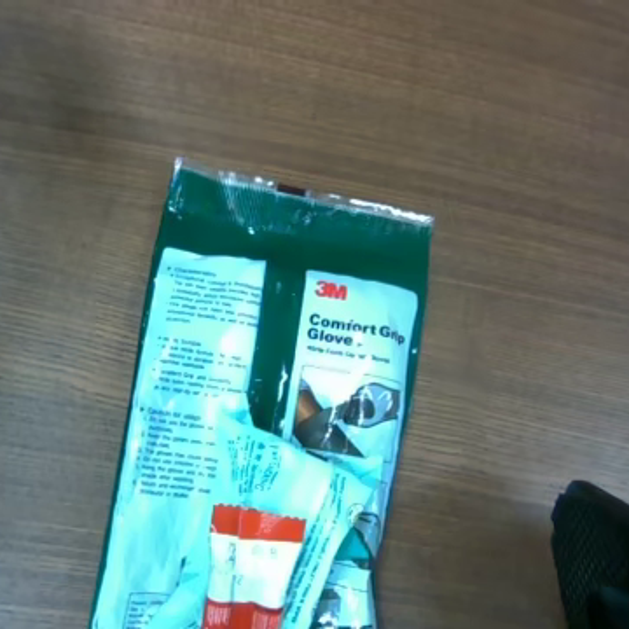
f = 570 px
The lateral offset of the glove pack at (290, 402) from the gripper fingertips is 1 centimetre to the right.
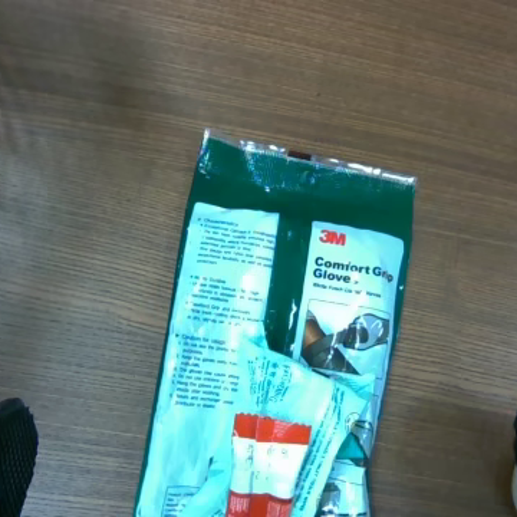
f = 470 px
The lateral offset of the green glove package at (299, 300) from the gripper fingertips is 1 centimetre to the right.
